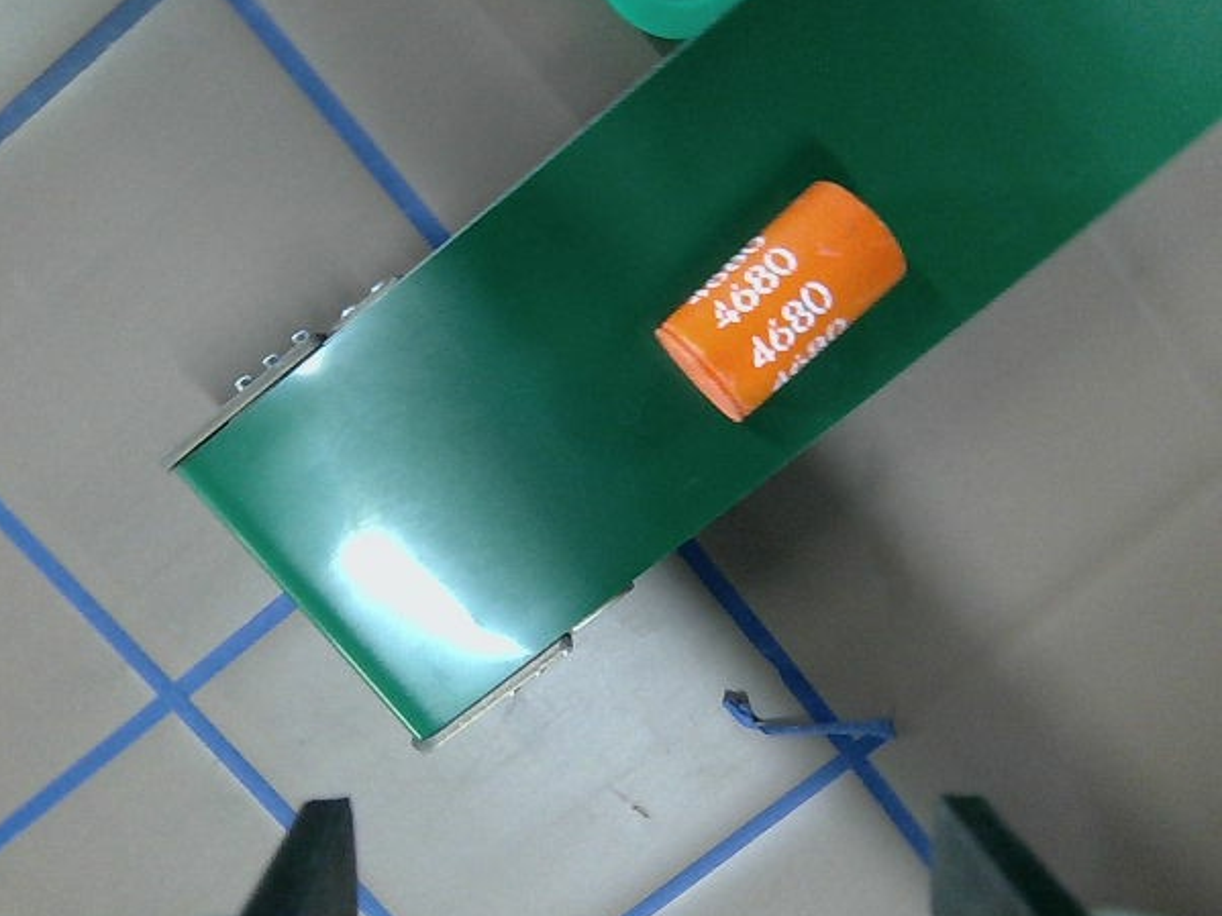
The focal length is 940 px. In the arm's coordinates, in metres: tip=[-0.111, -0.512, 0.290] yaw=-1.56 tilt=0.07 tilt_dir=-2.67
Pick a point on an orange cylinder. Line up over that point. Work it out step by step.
Orange cylinder: pixel (817, 270)
Going straight down, the gripper lands at: (589, 522)
Error right in the picture: about 0.081 m
Error up in the picture: about 0.097 m
Picture right, in the arm's axes = (cos(yaw), sin(yaw)) = (cos(-1.56), sin(-1.56)) = (0.011, -1.000)
Picture up, in the arm's axes = (-sin(yaw), cos(yaw)) = (1.000, 0.011)
Move = error right * picture right + error up * picture up = 0.081 * (0.011, -1.000) + 0.097 * (1.000, 0.011) = (0.098, -0.080) m
New position = tip + move = (-0.111, -0.512) + (0.098, -0.080) = (-0.013, -0.592) m
Length of the move = sqrt(0.098^2 + (-0.080)^2) = 0.127 m
Lined up before moving (within 0.02 m)? 0.127 >= 0.02, so no
